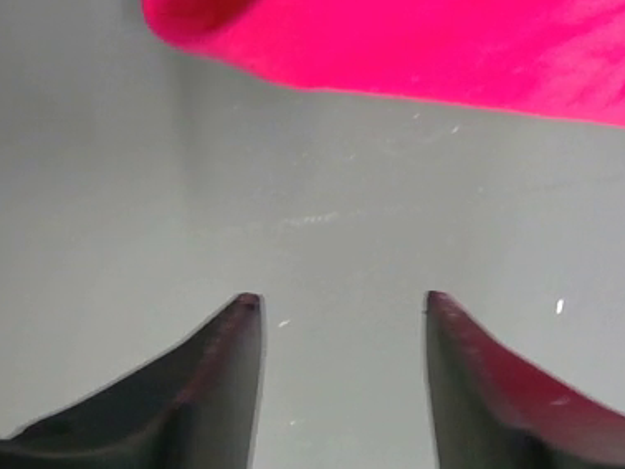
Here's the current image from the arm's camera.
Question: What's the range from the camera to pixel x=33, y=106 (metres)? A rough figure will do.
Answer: Somewhere near 0.17 m.

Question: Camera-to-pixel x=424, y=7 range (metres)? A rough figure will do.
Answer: Depth: 0.19 m.

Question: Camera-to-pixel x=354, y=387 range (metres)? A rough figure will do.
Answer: It's 0.27 m away.

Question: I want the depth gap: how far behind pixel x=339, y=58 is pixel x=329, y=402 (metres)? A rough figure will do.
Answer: It's 0.08 m deeper.

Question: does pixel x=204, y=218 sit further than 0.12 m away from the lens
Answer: Yes.

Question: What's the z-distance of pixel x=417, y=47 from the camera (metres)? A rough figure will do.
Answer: It's 0.20 m away.

